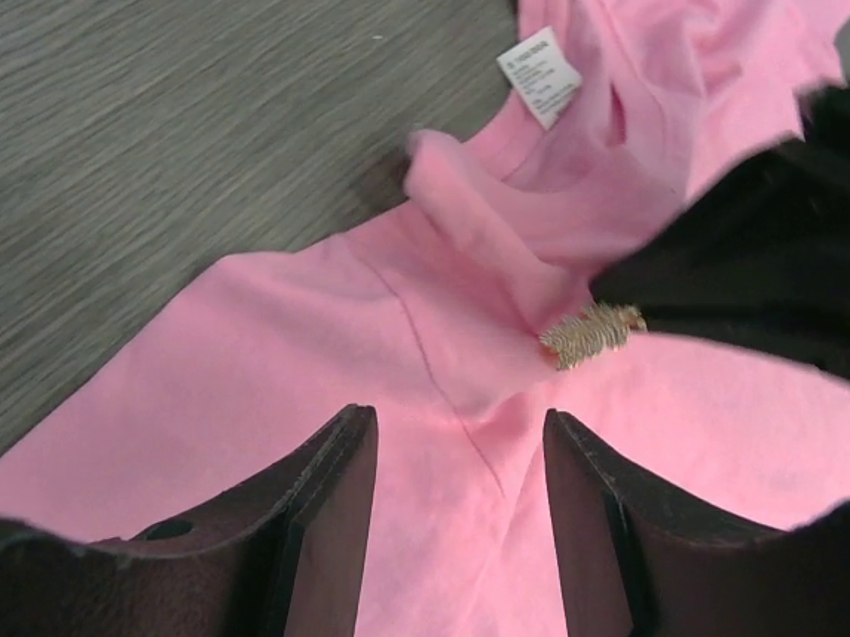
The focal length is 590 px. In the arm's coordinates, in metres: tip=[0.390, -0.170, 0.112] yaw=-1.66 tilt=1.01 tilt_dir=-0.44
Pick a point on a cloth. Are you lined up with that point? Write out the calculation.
Cloth: pixel (413, 315)
Going straight down, the gripper lands at: (346, 401)
Offset right in the image ≈ 0.029 m
Offset up in the image ≈ 0.036 m
Image right, in the arm's axes = (cos(yaw), sin(yaw)) = (cos(-1.66), sin(-1.66)) = (-0.089, -0.996)
Image up, in the arm's axes = (-sin(yaw), cos(yaw)) = (0.996, -0.089)
Move = offset right × image right + offset up × image up = 0.029 × (-0.089, -0.996) + 0.036 × (0.996, -0.089) = (0.033, -0.032) m
Target = tip + move = (0.390, -0.170) + (0.033, -0.032) = (0.423, -0.202) m
Distance to move = √(0.033² + (-0.032)²) = 0.046 m
Lined up (within 0.02 m)? 0.046 ≥ 0.02, so no
